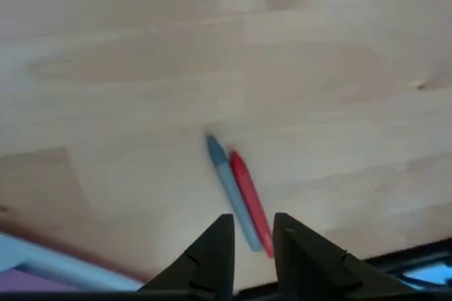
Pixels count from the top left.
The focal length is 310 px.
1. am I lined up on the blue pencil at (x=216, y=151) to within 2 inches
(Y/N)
Y
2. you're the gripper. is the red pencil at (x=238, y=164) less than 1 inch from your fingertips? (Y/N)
N
